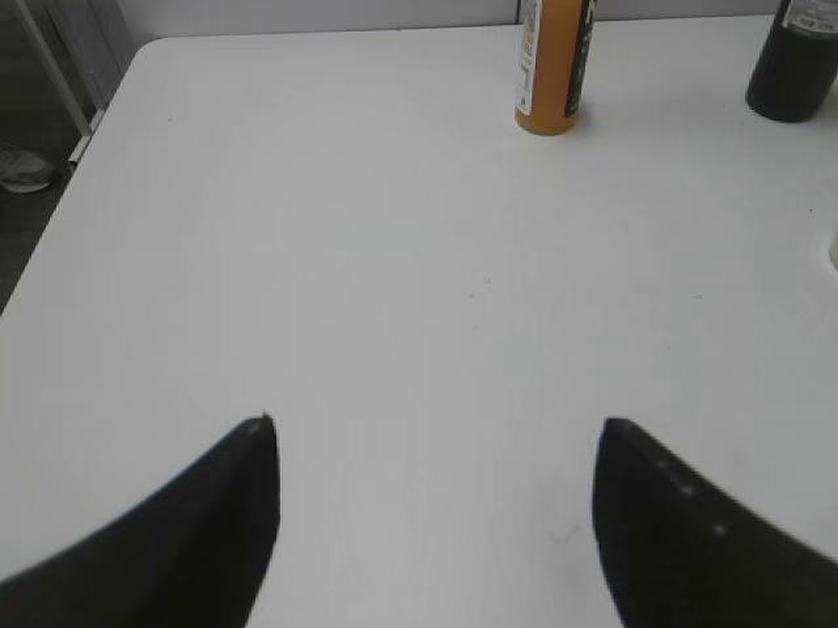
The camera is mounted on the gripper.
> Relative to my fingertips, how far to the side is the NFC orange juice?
Estimate: 9.8 centimetres to the right.
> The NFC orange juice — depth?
I'd estimate 48.7 centimetres.
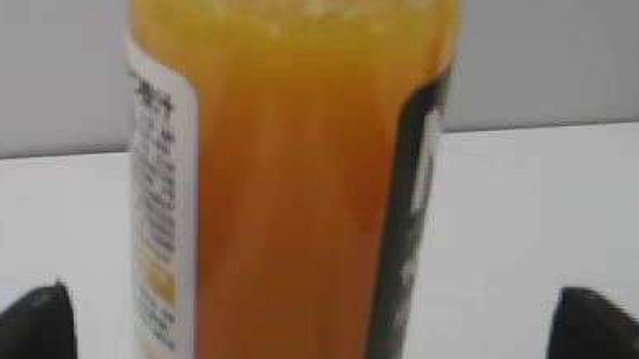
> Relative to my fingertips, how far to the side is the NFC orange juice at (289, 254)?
Estimate: 0.3 centimetres to the left.
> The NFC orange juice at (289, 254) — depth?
I'd estimate 12.0 centimetres.
